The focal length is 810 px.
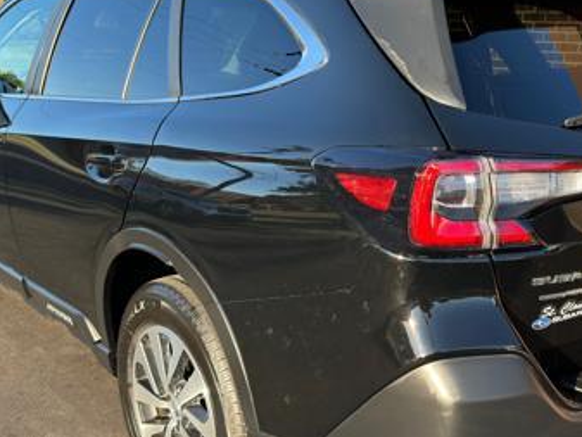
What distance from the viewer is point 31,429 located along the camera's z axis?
11.6ft

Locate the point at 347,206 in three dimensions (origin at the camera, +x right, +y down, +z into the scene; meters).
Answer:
(0.14, -0.03, 1.97)

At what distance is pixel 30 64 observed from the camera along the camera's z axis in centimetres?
383

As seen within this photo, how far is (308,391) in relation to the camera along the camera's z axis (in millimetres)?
2097

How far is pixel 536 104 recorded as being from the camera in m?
1.98

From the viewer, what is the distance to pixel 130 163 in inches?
110

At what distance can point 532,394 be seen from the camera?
71.2 inches

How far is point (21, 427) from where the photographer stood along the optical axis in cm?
356

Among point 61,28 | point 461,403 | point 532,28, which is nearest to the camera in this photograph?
point 461,403

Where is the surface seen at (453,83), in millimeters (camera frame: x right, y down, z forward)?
(392, -325, 1939)

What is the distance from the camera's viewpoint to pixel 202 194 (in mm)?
2428

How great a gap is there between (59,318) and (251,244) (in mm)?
1628

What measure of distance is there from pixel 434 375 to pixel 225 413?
826 mm

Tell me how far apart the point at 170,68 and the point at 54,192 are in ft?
2.82

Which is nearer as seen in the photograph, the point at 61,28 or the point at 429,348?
the point at 429,348

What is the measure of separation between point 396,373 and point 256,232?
23.6 inches

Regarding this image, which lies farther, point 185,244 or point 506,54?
point 185,244

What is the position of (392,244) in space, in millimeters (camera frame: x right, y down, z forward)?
(237, 60, 1867)

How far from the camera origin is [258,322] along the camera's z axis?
2.23 m

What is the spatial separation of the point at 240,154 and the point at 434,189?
68 centimetres

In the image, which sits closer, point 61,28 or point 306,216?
point 306,216

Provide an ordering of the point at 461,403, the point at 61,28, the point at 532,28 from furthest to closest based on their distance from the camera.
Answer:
the point at 61,28 → the point at 532,28 → the point at 461,403

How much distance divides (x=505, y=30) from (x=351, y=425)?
1.10 meters
